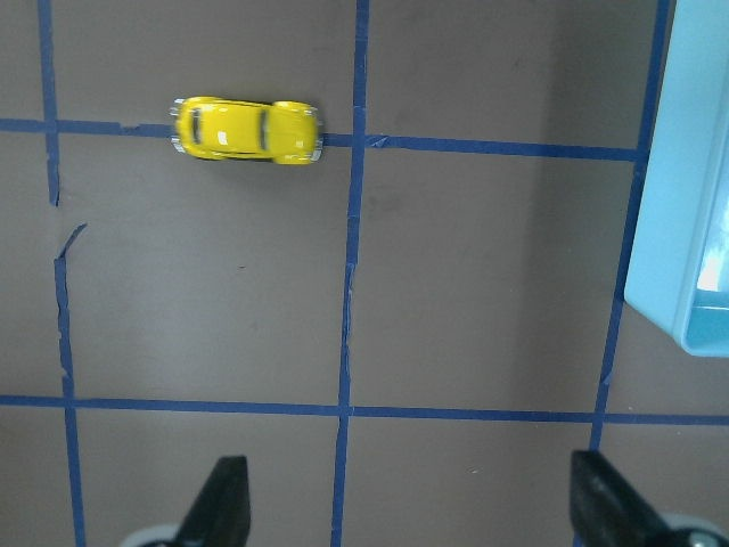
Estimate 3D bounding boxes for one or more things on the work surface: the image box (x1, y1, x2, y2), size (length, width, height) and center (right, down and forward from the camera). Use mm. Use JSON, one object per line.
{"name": "yellow toy car", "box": [170, 97, 322, 165], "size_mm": [118, 46, 31], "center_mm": [-94, -112, 414]}

